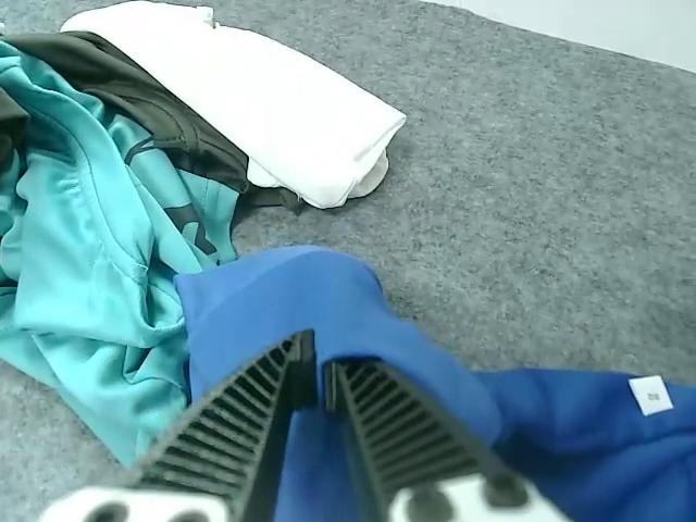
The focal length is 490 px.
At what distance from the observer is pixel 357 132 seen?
0.892 feet

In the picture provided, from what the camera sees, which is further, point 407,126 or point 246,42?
point 407,126

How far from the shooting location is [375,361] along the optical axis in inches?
4.74

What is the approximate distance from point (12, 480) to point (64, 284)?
8.9 cm

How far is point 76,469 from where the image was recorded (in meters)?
0.22

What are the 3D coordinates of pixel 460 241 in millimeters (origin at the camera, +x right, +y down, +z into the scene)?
(67, -12, 288)

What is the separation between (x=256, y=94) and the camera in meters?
0.27

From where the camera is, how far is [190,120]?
0.877ft

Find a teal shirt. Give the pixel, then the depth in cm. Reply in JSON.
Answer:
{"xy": [75, 249], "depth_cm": 23.3}

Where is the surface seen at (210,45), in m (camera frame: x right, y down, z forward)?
(-0.078, -0.125, 0.285)

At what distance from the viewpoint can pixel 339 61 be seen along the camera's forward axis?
1.213 feet

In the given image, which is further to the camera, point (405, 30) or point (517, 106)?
point (405, 30)

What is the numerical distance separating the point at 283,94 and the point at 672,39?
30.5 cm

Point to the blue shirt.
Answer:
(283, 295)

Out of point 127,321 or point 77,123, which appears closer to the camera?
point 127,321

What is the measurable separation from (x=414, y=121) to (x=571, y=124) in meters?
0.11

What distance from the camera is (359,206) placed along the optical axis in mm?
298

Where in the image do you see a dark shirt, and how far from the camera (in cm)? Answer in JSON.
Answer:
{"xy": [140, 102], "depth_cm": 26.7}

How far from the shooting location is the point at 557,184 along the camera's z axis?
31.3cm

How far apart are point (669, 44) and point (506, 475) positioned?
416mm
